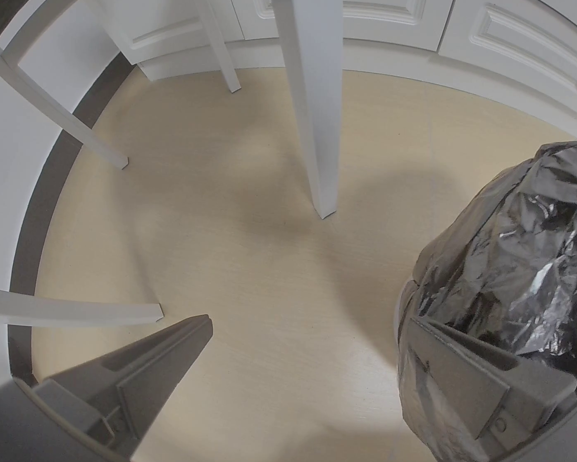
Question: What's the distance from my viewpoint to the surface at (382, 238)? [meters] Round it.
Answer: About 0.30m.

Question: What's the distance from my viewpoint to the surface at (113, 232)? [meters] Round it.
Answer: About 0.40m.

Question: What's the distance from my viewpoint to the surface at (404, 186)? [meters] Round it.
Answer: About 0.31m.

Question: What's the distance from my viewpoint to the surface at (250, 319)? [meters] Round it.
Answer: About 0.30m.

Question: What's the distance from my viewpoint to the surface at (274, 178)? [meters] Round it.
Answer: About 0.36m.

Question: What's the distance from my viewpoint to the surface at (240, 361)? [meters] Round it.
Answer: About 0.29m.

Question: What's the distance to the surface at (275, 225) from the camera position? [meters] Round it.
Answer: About 0.33m.

